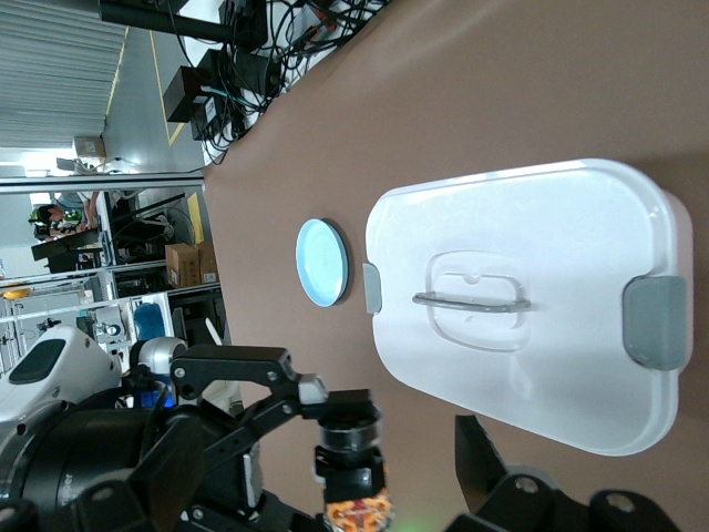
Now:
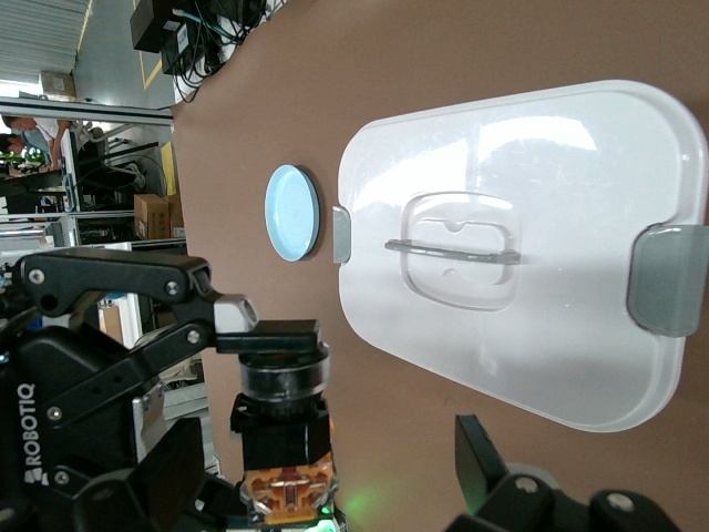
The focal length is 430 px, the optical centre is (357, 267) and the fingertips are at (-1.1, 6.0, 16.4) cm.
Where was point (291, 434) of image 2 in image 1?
[358, 476]
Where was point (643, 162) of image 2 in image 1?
[621, 226]
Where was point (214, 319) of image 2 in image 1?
[299, 395]
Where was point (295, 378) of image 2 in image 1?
[359, 436]
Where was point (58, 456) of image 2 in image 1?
[193, 498]
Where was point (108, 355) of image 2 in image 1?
[224, 423]
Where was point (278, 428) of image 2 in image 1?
[349, 472]
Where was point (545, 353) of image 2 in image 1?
[560, 387]
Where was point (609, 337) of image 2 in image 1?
[612, 372]
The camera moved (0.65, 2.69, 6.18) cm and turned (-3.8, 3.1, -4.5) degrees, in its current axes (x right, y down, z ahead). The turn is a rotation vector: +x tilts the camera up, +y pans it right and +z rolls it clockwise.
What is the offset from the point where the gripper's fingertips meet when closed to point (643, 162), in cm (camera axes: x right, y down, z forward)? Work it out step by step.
Same point in image 1: (621, 226)
Lens distortion: small
Without the rotation = (621, 226) rotated by (3.8, -3.1, 4.5) degrees = (595, 218)
Parallax in y = 218 - 162 = 56 px
Pixels from centre = 218 - 267 = -49 px
Depth = (focal length * move down - pixels from centre * move ahead) / parallax = (430 * 2.69 - (-49) * 6.18) / 56 = (1156.7 - (-302.82)) / 56 = 1459.52 / 56 = 26.1 cm
Right of the camera ~ 17.6 cm
Down from the camera ~ -6.5 cm
From the fingertips = (right, down, depth) - fingertips = (17.6, -6.5, 26.1) - (-1.1, 6.0, 16.4) = (18.7, -12.5, 9.7) cm
Between the fingers? no
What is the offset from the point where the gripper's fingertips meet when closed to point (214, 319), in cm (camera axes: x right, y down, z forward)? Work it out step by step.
Same point in image 1: (299, 395)
Lens distortion: small
Without the rotation = (299, 395) rotated by (3.8, -3.1, 4.5) degrees = (268, 360)
Parallax in x = 268 - 214 = 54 px
Pixels from centre = 268 - 357 = -89 px
Depth = (focal length * move right - pixels from centre * move ahead) / parallax = (430 * 0.65 - (-89) * 6.18) / 54 = (279.5 - (-550.02)) / 54 = 829.52 / 54 = 15.4 cm
Right of the camera = (x - centre x) * depth / focal length = (214 - 357) * 15.4 / 430 = -5.1 cm
Down from the camera = (y - centre y) * depth / focal length = (319 - 267) * 15.4 / 430 = 1.9 cm
From the fingertips = (right, down, depth) - fingertips = (-5.1, 1.9, 15.4) - (-1.1, 6.0, 16.4) = (-4.0, -4.1, -1.0) cm
Between the fingers? no
